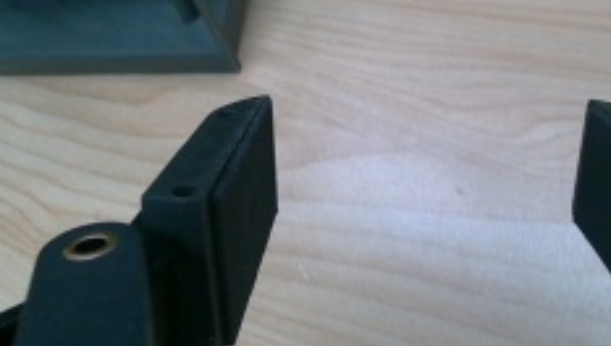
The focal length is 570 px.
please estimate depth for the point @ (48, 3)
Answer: 267mm
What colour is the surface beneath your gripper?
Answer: Light beige
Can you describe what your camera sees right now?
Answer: My open gripper is over a pale surface with a wood-grain pattern, with one dark jaw on the left and part of the other at the right edge. Nothing is held between the jaws. Part of a dark object with a raised rim or edge is visible at the top left.
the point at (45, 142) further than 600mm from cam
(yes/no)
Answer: no
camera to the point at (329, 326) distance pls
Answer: 179mm
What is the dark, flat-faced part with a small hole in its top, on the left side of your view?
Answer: A gripper jaw
